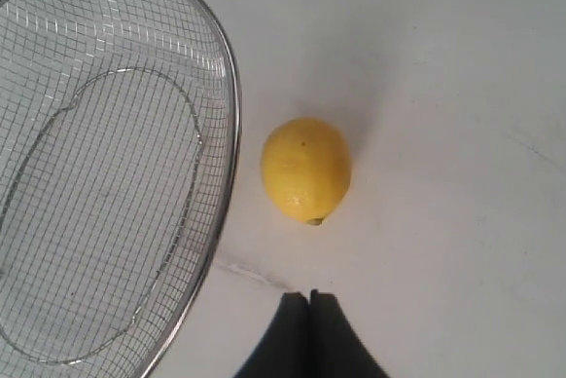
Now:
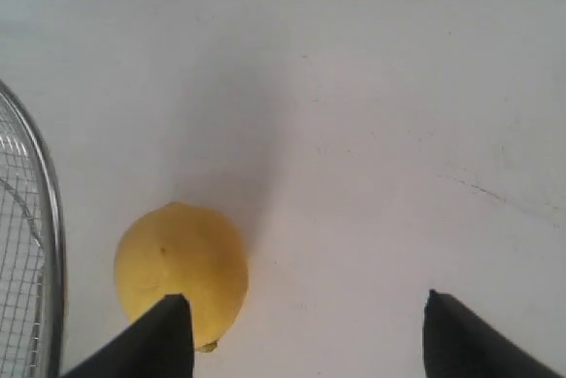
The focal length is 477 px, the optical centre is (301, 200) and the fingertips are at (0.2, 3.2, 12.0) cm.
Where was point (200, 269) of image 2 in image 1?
[325, 163]
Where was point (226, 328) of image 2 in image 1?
[331, 211]
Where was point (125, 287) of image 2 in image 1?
[271, 165]
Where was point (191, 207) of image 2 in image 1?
[321, 123]
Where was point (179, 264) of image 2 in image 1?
[313, 154]
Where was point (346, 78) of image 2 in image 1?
[444, 50]
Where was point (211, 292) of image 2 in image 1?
[329, 180]
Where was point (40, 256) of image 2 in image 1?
[199, 145]
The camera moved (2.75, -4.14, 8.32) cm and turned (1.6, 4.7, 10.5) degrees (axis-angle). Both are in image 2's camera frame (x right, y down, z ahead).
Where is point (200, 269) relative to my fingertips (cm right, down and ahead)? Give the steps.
In image 1: (325, 163)
Lens distortion: small
With the camera's turn undone = (325, 163) rotated by (-1.6, -4.7, -10.5) degrees = (280, 176)
Shift in y = 176 - 269 = -93 px
Pixels from centre = 176 - 200 = -24 px
Depth = (focal length * move down - pixels from centre * move ahead) / shift = (477 * (-4.14) - (-24) * 8.32) / (-93) = (-1974.78 - (-199.68)) / (-93) = -1775.1 / (-93) = 19.1 cm
Right of the camera = (x - centre x) * depth / focal length = (200 - 301) * 19.1 / 477 = -4.0 cm
Down from the camera = (y - centre y) * depth / focal length = (269 - 200) * 19.1 / 477 = 2.8 cm
From the fingertips = (right, down, depth) - fingertips = (-4.0, 2.8, 19.1) - (0.2, 3.2, 12.0) = (-4.2, -0.4, 7.1) cm
If I closed now, would that point be between the fingertips? no
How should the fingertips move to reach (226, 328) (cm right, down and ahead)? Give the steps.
In image 1: (331, 211)
Lens distortion: small
With the camera's turn undone = (331, 211) rotated by (-1.6, -4.7, -10.5) degrees = (295, 222)
Shift in y = 222 - 328 = -106 px
Pixels from centre = 222 - 200 = 22 px
Depth = (focal length * move down - pixels from centre * move ahead) / shift = (477 * (-4.14) - 22 * 8.32) / (-106) = (-1974.78 - 183.04) / (-106) = -2157.82 / (-106) = 20.4 cm
Right of the camera = (x - centre x) * depth / focal length = (226 - 301) * 20.4 / 477 = -3.2 cm
Down from the camera = (y - centre y) * depth / focal length = (328 - 200) * 20.4 / 477 = 5.5 cm
From the fingertips = (right, down, depth) - fingertips = (-3.2, 5.5, 20.4) - (0.2, 3.2, 12.0) = (-3.4, 2.3, 8.4) cm
If I closed now, would that point be between the fingertips? no
